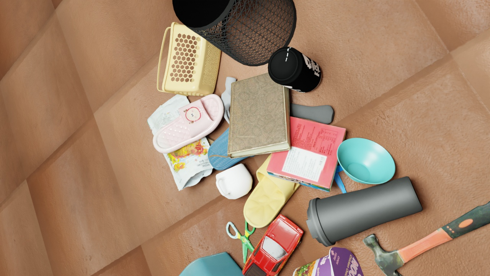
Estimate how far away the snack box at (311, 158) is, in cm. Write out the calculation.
Opposite edges: (270, 154), (335, 172)
Physical span across the view: about 14.9 cm
Apparent span = sqrt((335 - 270)^2 + (172 - 154)^2) = 67 px
Focal length: about 350 px
Depth = focal length * physical span / apparent span = 350 * 14.9 / 67 = 77.8 cm
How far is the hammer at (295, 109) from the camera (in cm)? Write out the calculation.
Opposite edges: (222, 93), (328, 123)
Physical span across the view: about 27.9 cm
Apparent span = sqrt((328 - 222)^2 + (123 - 93)^2) = 110 px
Depth = focal length * physical span / apparent span = 350 * 27.9 / 110 = 88.8 cm
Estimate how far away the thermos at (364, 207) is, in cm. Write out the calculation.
Opposite edges: (308, 227), (414, 187)
Physical span across the view: about 23.7 cm
Apparent span = sqrt((414 - 308)^2 + (227 - 187)^2) = 113 px
Depth = focal length * physical span / apparent span = 350 * 23.7 / 113 = 73.4 cm
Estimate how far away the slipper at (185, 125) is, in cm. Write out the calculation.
Opposite edges: (152, 141), (223, 107)
Physical span across the view: about 21.1 cm
Apparent span = sqrt((223 - 152)^2 + (141 - 107)^2) = 79 px
Depth = focal length * physical span / apparent span = 350 * 21.1 / 79 = 93.5 cm
